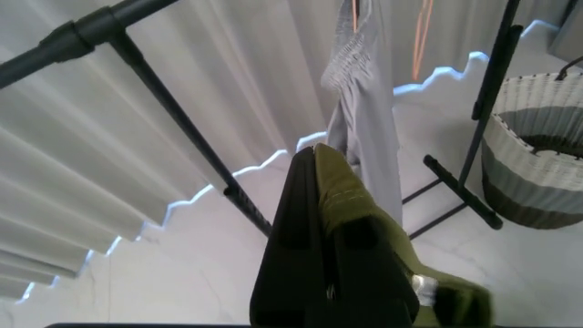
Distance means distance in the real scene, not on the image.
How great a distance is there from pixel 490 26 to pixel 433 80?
351 mm

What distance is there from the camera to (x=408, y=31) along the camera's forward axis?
1.338 m

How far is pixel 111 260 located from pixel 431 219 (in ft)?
5.231

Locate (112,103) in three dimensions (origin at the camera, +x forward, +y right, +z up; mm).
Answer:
(1085, -655, 229)

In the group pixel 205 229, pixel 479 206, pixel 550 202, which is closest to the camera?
pixel 550 202

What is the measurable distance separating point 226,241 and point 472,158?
43.60 inches

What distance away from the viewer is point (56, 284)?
1.562 metres

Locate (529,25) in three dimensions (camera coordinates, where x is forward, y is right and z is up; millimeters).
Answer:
(1633, 1343, 779)

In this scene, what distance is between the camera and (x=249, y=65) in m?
1.207

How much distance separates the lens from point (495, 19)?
144.5 centimetres

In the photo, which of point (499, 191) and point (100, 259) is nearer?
point (499, 191)

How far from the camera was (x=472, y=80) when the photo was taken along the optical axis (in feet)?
5.129

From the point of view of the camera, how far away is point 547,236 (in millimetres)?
1067

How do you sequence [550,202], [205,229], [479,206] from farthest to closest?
[205,229]
[479,206]
[550,202]

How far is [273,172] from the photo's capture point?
1.594 m

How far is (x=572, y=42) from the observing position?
141.9cm

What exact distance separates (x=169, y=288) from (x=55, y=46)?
1.303 metres

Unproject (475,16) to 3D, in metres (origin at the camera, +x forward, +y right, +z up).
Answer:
(1.381, 0.878, 0.702)

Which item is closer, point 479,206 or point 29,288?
point 479,206

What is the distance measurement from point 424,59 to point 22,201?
1930 millimetres

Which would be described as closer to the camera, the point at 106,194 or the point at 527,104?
the point at 527,104

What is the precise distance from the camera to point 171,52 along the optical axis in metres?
1.049

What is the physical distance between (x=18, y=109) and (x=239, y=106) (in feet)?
2.507
